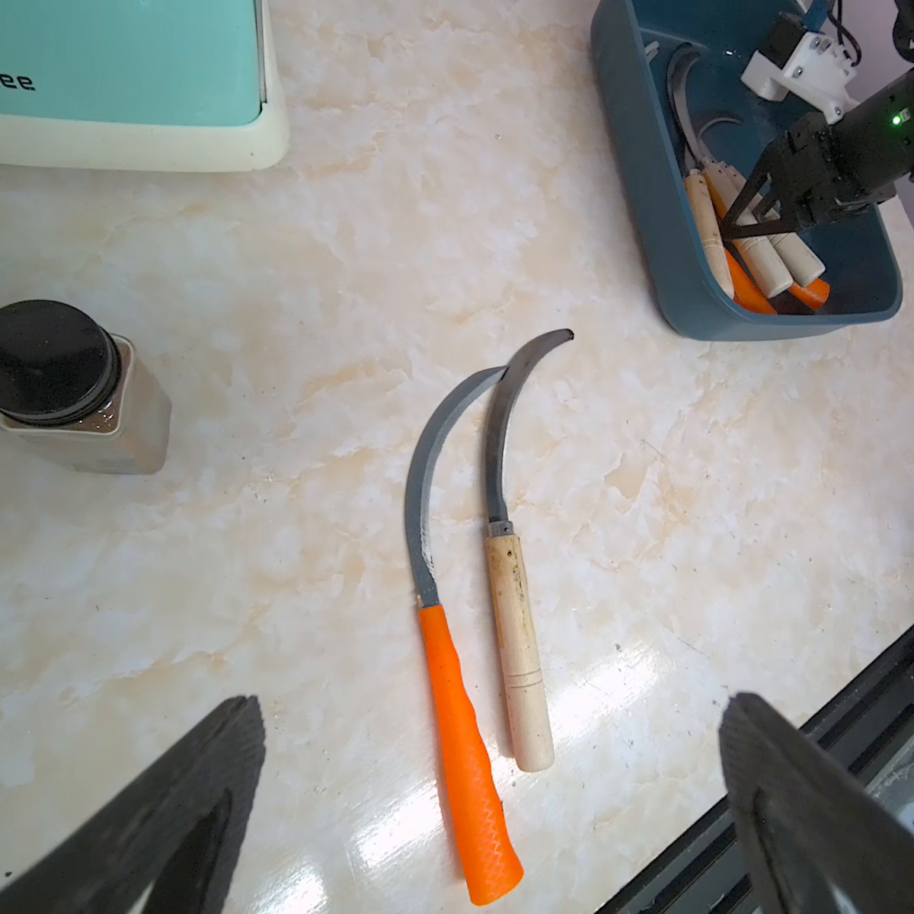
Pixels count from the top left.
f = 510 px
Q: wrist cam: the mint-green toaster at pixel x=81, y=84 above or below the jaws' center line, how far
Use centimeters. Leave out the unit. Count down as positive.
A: -12.0
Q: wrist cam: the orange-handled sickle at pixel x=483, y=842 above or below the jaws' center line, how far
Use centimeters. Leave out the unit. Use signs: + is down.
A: +21.5
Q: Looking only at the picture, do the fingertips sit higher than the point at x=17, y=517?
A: No.
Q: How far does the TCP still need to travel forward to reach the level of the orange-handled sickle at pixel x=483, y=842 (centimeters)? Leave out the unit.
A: 8.9
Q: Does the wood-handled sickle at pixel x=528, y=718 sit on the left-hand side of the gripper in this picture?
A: No.
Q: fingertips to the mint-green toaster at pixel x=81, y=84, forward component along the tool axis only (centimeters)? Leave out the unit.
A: 23.9
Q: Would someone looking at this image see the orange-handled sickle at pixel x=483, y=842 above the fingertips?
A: No.
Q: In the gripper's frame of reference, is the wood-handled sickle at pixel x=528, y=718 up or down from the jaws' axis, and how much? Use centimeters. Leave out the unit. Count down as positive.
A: +18.1
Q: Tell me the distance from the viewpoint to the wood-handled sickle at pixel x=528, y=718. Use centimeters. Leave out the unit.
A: 29.5
